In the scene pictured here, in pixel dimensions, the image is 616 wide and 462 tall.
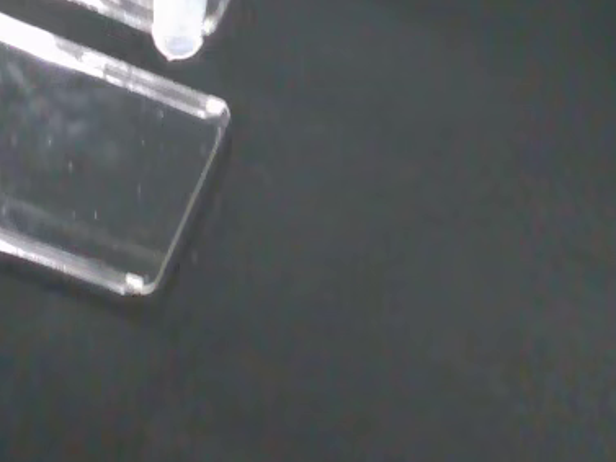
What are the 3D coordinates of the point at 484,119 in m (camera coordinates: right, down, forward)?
(0.083, -0.052, 0.466)

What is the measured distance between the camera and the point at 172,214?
41.6cm

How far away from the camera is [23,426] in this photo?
371 millimetres

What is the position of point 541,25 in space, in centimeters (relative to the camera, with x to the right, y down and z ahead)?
(11.6, -10.2, 49.5)

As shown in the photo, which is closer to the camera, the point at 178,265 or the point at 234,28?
the point at 178,265

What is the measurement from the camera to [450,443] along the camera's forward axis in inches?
15.75

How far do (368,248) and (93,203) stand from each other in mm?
117

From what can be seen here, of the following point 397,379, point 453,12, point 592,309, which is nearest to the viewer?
point 397,379

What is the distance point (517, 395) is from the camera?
41.4 centimetres

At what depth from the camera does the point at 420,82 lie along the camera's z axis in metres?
0.47

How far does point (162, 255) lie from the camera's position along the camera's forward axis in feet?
1.34

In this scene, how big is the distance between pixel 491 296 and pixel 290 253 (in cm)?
8.9

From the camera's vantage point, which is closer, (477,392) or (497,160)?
(477,392)

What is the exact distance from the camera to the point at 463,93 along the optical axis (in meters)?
0.47

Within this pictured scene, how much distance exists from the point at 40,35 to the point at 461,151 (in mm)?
194

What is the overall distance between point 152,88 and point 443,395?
7.14 inches

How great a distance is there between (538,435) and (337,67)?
0.610 ft

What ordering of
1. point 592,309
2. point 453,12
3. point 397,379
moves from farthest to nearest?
point 453,12, point 592,309, point 397,379

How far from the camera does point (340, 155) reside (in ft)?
1.45

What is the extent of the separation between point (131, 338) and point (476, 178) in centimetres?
17.1

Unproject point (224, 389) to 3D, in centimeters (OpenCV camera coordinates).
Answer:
(-3.3, 6.2, 39.1)

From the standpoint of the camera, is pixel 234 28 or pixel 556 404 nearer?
pixel 556 404

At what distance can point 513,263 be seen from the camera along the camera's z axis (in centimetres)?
43.8
